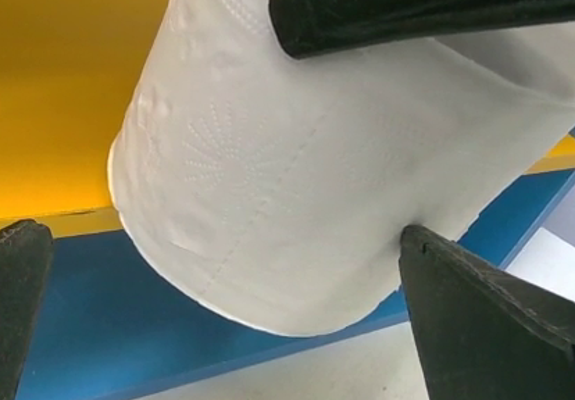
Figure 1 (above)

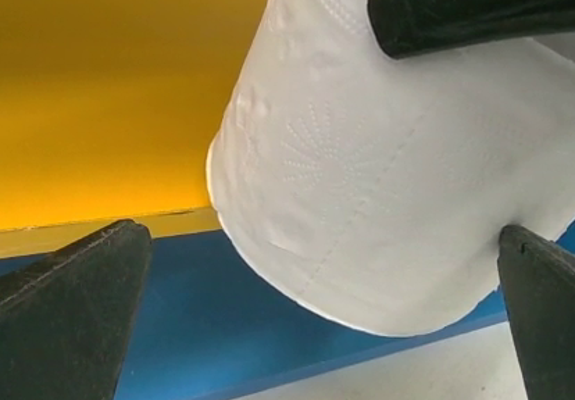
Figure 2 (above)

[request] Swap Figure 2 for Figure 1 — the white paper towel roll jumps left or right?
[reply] left
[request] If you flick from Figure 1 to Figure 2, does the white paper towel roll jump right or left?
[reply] right
